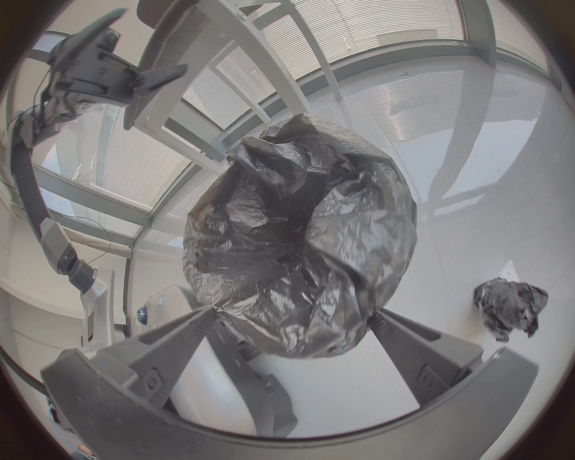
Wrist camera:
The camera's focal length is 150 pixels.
**Question:** distance from camera to point (400, 162), in centimeters? Write numbers in words.
**Answer:** thirty centimetres

**Question:** distance from camera to point (206, 112), in centimeters? Write numbers in words.
**Answer:** sixty-three centimetres

**Question:** distance from camera to point (186, 183), in centimeters? Write numbers in words.
**Answer:** one hundred centimetres

**Question:** distance from camera to point (333, 368), in centimeters? Write numbers in words.
**Answer:** twenty-eight centimetres

**Question:** distance from camera to point (262, 368), in centimeters? Write numbers in words.
**Answer:** thirty-four centimetres

**Question:** distance from camera to point (312, 92), in centimeters? Write numbers in words.
**Answer:** fifty-three centimetres

